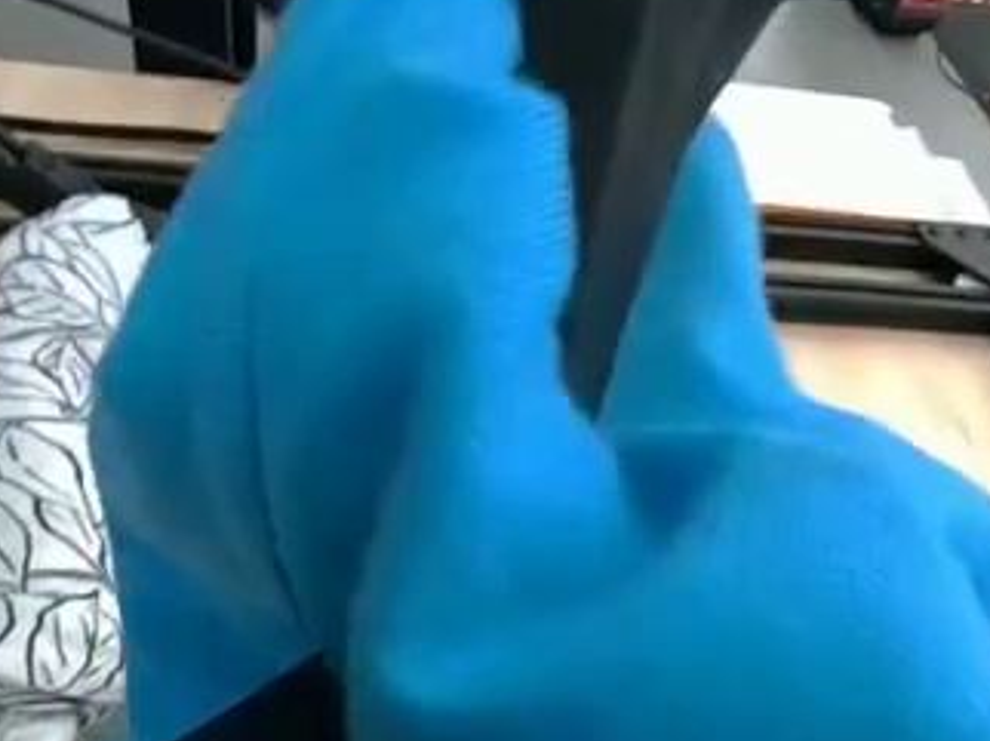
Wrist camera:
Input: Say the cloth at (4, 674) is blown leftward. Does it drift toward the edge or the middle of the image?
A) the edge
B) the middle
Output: A)
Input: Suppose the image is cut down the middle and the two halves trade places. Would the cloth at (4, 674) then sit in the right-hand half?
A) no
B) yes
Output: B)
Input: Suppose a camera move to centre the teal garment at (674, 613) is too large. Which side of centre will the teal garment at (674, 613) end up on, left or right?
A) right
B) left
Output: B)
